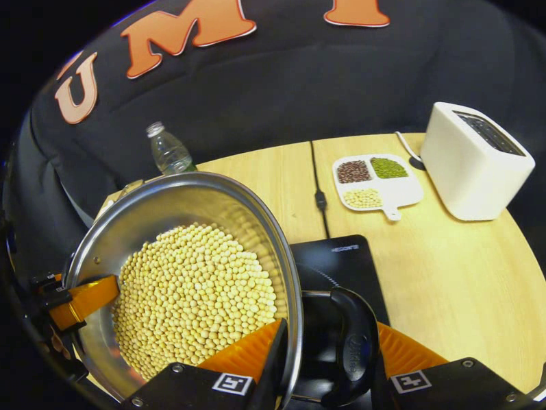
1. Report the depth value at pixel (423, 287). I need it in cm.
~20 cm
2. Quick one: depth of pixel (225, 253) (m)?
~0.19 m
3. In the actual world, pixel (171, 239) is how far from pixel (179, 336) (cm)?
~11 cm
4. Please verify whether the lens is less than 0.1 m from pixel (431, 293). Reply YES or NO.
NO
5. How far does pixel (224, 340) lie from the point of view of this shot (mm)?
~139 mm
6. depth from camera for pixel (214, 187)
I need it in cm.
~18 cm
